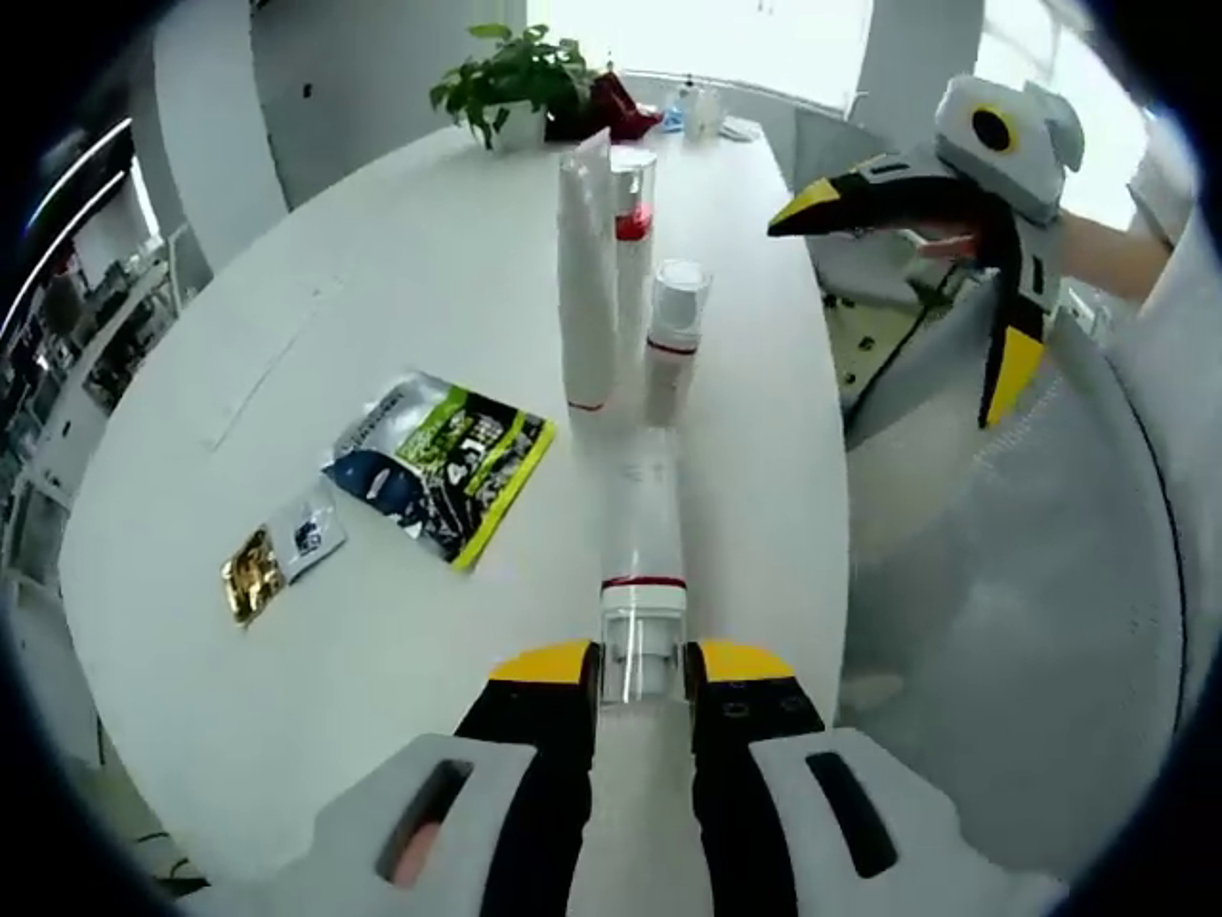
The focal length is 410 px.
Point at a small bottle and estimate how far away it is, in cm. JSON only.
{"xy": [680, 285], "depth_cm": 18.3}
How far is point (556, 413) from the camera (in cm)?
28.8
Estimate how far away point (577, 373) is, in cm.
22.4
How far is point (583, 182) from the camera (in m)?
0.129
